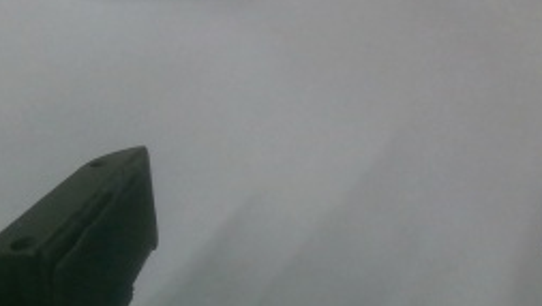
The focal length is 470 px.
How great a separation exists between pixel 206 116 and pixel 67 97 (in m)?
0.046

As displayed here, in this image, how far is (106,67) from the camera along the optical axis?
0.163m

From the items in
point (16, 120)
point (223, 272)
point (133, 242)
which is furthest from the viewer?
point (16, 120)

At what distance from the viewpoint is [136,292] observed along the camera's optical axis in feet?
0.413

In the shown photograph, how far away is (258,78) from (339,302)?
0.081m

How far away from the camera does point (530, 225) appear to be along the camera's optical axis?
0.142m

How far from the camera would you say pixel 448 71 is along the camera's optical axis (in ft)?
0.569

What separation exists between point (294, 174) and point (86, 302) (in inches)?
3.36

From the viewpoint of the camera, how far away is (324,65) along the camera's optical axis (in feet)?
0.560

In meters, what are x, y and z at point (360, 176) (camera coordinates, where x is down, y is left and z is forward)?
(0.007, -0.029, 0.148)

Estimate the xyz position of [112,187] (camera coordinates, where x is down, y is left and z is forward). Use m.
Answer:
(0.006, 0.026, 0.079)

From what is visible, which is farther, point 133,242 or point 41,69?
point 41,69

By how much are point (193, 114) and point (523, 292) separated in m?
0.115

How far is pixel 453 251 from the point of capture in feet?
0.449

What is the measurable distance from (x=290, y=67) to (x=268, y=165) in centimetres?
4.2

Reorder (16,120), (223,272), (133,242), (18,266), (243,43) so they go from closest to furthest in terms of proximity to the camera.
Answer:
(18,266)
(133,242)
(223,272)
(16,120)
(243,43)

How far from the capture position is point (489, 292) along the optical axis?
0.430 feet

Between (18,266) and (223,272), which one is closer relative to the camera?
(18,266)

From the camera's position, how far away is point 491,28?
0.616 ft

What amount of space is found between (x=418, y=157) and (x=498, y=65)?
2.33 inches

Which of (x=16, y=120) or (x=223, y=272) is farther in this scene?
(x=16, y=120)

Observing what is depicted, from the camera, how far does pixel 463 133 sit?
0.159 m

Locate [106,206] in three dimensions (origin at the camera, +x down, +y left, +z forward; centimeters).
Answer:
(0.8, 2.6, 7.6)
